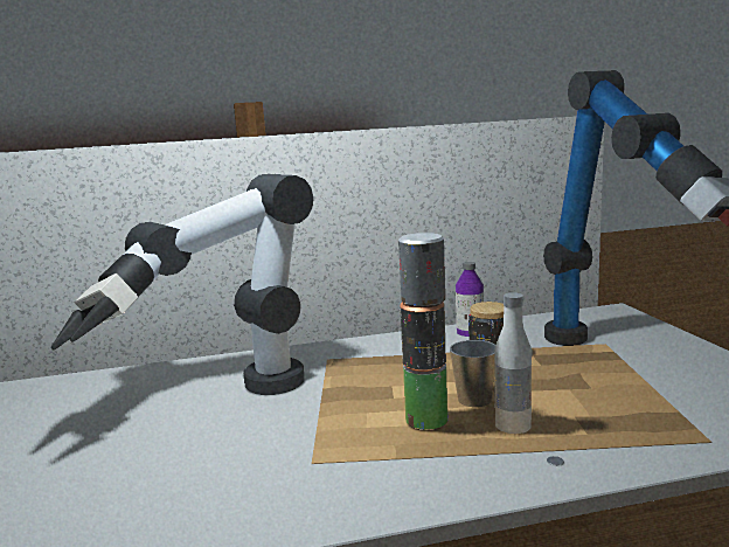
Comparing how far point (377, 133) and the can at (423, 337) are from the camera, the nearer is the can at (423, 337).
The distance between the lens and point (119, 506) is 3 feet.
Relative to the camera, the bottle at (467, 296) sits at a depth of 5 feet.
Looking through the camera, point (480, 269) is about 6 feet away.
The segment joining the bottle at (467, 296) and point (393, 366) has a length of 1 foot.
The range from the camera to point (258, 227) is 4 feet.
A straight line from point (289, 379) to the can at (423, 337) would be 1 foot long.
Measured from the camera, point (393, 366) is 4 feet away.
